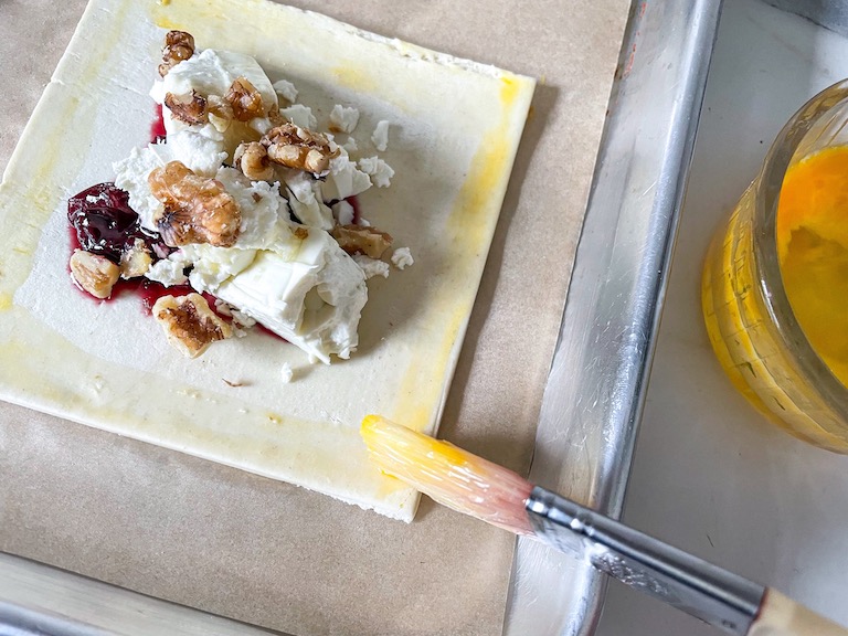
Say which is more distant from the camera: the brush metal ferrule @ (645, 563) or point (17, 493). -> point (17, 493)
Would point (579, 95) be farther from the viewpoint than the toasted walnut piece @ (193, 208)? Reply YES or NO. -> YES
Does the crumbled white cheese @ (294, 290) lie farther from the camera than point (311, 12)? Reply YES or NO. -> NO
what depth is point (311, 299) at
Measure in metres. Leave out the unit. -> 0.27
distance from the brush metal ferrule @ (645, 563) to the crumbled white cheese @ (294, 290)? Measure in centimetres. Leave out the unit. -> 11
